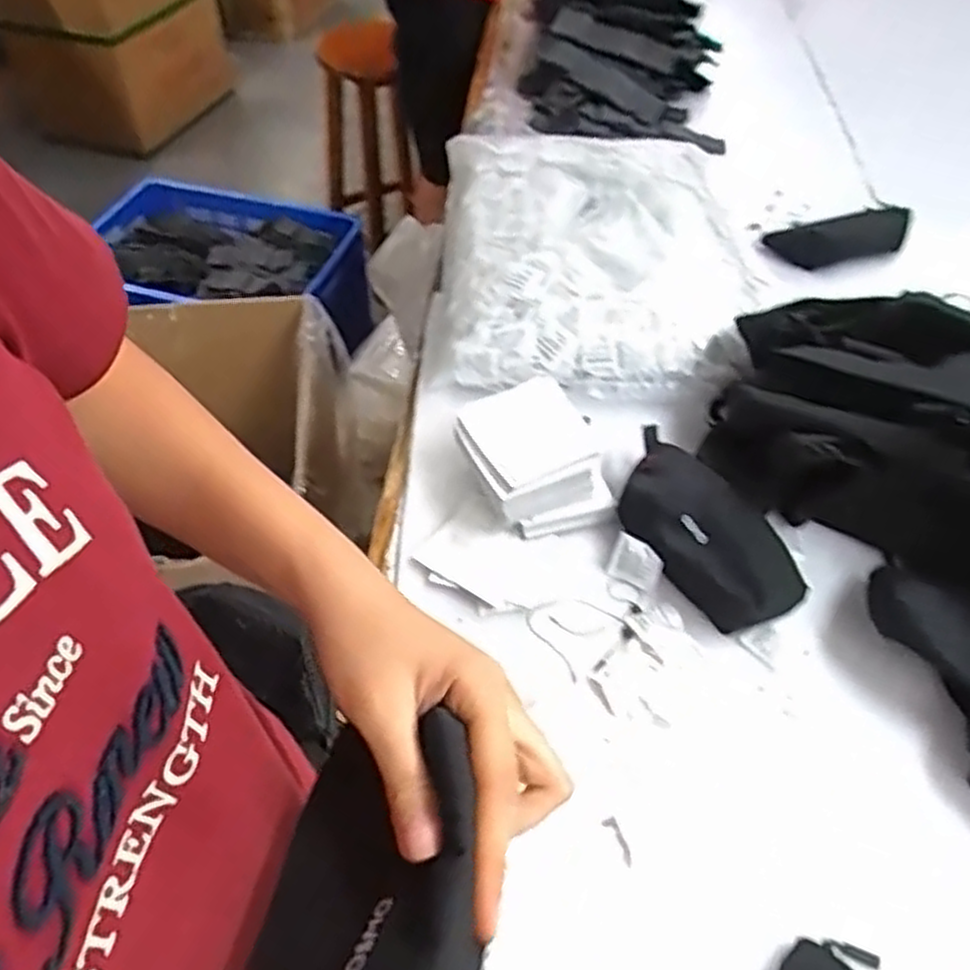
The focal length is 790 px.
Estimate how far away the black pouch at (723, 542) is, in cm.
69.9
